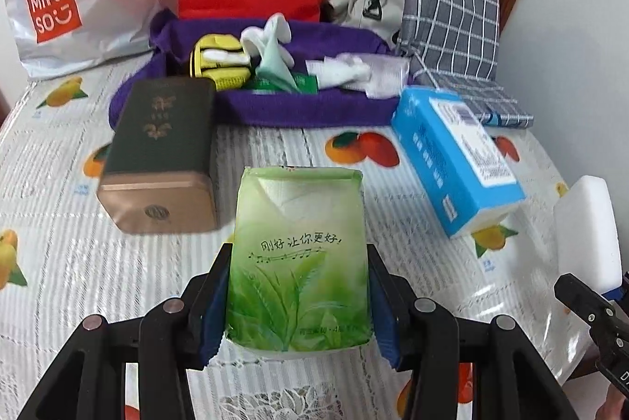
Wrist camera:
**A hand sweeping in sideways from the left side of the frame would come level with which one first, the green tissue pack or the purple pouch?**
The purple pouch

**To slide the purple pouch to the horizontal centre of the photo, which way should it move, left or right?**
Right

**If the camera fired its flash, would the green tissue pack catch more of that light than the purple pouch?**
Yes

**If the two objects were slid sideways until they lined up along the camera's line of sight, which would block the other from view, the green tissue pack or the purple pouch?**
The green tissue pack

